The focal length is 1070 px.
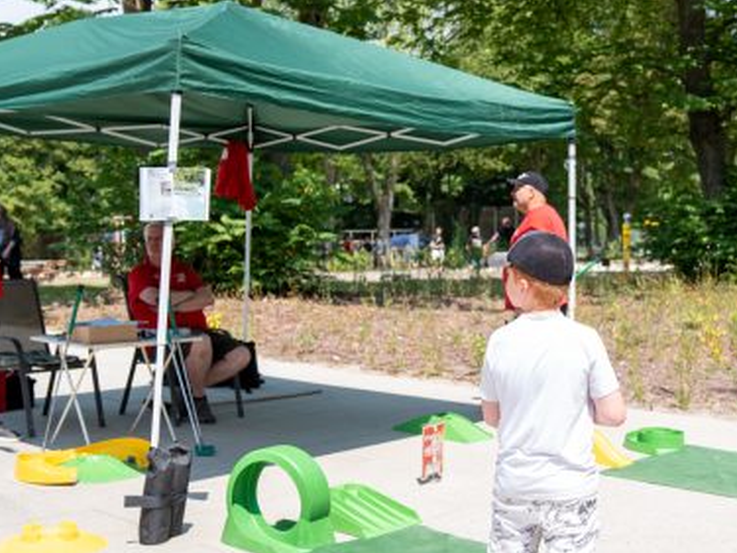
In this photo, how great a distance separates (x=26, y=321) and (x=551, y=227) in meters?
4.10

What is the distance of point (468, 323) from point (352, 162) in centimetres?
2774

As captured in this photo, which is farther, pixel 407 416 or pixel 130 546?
pixel 407 416

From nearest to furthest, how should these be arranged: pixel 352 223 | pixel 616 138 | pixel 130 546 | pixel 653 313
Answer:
pixel 130 546
pixel 653 313
pixel 616 138
pixel 352 223

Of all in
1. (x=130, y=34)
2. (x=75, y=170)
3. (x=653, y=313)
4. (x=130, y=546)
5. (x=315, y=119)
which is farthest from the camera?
(x=75, y=170)

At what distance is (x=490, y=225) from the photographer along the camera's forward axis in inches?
2193

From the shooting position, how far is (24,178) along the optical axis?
129 feet

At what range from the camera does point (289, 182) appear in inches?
704

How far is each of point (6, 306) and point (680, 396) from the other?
18.2ft

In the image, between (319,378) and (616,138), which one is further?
(616,138)

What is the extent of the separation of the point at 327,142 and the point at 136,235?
324 inches

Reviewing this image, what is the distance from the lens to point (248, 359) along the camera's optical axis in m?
9.26

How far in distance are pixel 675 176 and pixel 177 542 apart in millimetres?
36001

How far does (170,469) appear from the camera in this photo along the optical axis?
18.3ft

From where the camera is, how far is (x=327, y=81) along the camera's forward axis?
21.7ft

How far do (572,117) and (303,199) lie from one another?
9786 mm

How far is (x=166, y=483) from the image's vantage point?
18.2 feet

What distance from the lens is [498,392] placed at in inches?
134

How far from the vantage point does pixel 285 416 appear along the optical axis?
913 centimetres

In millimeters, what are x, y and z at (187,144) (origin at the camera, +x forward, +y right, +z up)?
(10453, -1662, 1228)

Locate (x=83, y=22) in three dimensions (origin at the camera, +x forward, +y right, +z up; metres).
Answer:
(7.62, -1.88, 1.70)

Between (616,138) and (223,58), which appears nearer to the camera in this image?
(223,58)

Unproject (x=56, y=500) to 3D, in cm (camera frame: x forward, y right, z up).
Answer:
(648, -178, -130)
